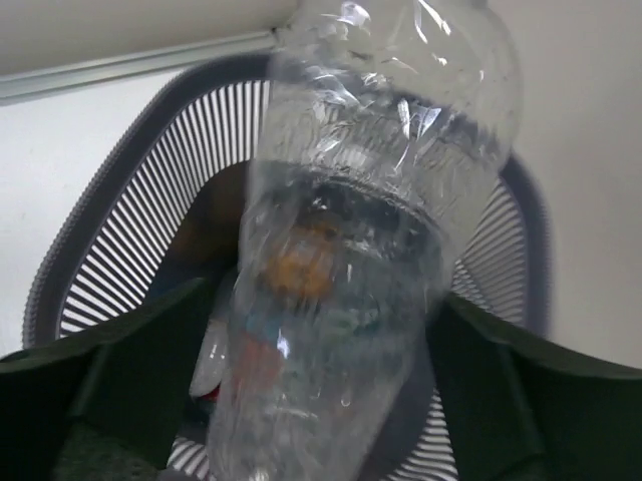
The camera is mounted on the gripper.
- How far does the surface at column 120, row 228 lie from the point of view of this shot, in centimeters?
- Approx. 21.8 centimeters
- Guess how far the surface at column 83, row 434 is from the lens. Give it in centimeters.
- Approx. 7.4 centimeters
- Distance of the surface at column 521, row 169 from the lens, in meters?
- Approx. 0.253 meters
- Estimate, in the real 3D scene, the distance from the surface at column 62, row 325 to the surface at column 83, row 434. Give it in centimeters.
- Approx. 13.0 centimeters
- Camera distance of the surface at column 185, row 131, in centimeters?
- Approx. 24.5 centimeters
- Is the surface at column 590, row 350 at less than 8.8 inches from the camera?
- No
